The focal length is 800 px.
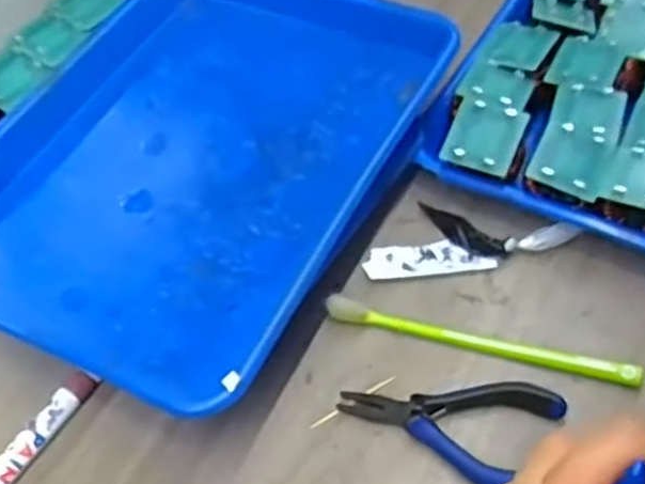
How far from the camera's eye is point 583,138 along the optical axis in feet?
1.636

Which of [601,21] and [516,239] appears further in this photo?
[601,21]

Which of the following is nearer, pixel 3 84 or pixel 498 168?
pixel 498 168

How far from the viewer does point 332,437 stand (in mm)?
444

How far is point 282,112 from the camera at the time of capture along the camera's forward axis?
57.4cm

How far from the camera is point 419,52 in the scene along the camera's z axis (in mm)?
569

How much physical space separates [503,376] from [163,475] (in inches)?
8.07

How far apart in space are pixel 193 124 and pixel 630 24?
0.323m

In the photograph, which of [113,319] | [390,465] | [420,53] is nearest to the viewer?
[390,465]

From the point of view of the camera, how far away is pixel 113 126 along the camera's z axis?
579 mm

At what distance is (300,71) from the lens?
23.49 inches

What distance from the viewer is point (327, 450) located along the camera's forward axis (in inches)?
17.31

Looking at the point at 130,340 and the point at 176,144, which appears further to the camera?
the point at 176,144

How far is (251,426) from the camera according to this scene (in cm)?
46.0

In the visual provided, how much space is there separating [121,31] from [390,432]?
368mm

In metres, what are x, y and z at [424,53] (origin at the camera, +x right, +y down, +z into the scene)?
(0.073, -0.131, 0.566)

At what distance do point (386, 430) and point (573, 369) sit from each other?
0.381 feet

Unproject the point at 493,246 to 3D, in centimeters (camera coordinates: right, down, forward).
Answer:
(11.1, 0.3, 50.7)

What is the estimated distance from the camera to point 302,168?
53.5 centimetres

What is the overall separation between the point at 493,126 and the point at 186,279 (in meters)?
0.218

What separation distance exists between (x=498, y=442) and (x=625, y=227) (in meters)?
0.159

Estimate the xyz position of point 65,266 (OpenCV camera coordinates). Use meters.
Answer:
(-0.157, 0.016, 0.505)

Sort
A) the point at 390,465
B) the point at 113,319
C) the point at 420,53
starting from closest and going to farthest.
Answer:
the point at 390,465 → the point at 113,319 → the point at 420,53
